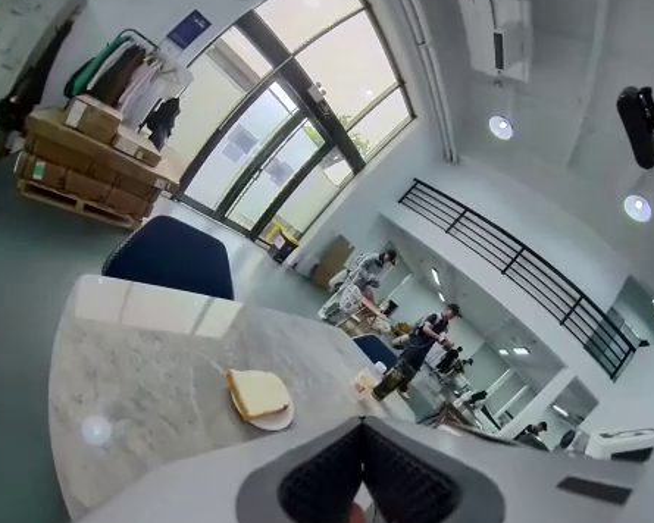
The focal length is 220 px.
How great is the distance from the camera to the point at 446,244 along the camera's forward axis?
14.436 feet

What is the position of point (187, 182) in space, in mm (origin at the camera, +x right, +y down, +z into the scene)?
(-2110, -1247, 3178)

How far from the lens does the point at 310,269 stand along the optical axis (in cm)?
528.7

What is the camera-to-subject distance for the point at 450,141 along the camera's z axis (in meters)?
4.643

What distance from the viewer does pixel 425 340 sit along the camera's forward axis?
2.621m

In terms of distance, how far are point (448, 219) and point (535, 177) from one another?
2.196m

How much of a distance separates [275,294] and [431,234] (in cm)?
355.9

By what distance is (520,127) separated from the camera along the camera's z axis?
10.317ft

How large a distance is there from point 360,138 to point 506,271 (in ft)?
13.018

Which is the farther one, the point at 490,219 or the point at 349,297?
the point at 490,219

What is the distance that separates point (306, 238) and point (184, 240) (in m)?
4.259

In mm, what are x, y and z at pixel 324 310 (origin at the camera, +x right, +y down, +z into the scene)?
(-54, 758, 3387)

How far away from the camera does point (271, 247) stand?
456.5cm

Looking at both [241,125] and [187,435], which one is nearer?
[187,435]

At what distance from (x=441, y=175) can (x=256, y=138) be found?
4279 mm

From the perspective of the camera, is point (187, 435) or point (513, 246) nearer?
point (187, 435)

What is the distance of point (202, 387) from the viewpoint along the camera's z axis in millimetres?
362

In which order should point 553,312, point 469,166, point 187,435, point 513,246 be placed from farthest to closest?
point 469,166
point 513,246
point 553,312
point 187,435

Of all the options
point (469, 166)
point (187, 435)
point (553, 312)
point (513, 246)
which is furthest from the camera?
point (469, 166)

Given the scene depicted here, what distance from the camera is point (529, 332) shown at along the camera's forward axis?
9.673 feet

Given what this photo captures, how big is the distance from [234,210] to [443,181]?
470.4 centimetres

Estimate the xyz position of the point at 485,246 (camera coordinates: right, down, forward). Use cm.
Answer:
(324.0, -44.6, 395.3)

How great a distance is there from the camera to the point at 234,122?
3110 millimetres
